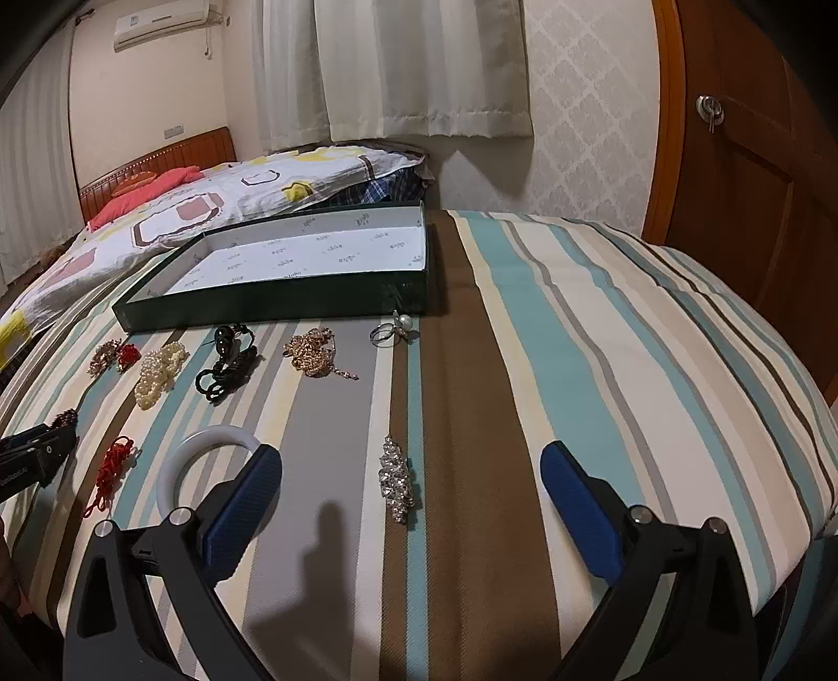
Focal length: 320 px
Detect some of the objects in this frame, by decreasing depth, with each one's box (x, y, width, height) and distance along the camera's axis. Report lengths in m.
green box: [113, 202, 319, 132], 0.314 m
silver pearl ring: [370, 310, 43, 36], 0.213 m
gold chain necklace: [283, 327, 76, 53], 0.203 m
black cord necklace: [195, 323, 64, 80], 0.185 m
pearl bracelet: [134, 342, 54, 68], 0.184 m
white bangle bracelet: [156, 425, 105, 94], 0.137 m
silver rhinestone hair clip: [379, 435, 35, 89], 0.136 m

